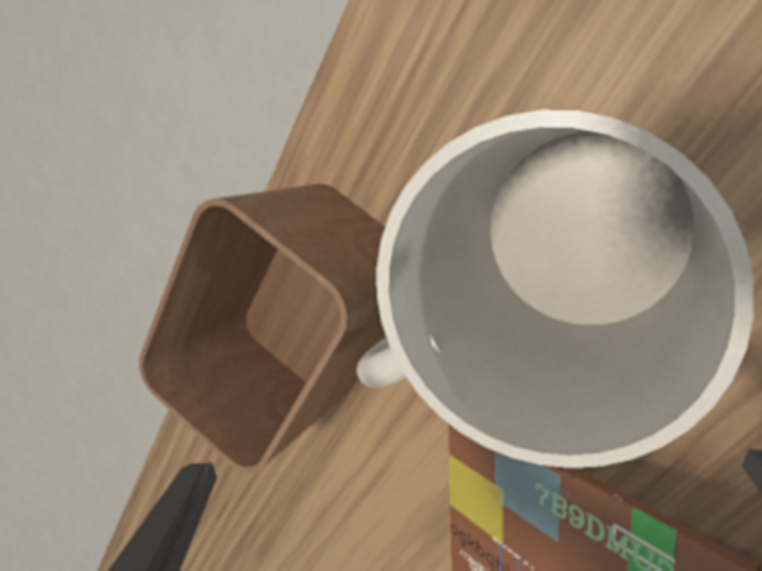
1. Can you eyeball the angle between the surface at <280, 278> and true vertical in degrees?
90
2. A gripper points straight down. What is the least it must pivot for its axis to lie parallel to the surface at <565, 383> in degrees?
0
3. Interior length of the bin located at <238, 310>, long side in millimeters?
93
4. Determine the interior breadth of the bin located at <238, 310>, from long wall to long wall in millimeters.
65
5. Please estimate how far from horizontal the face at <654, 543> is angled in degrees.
29
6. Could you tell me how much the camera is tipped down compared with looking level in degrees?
59
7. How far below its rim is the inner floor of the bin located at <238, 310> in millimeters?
63
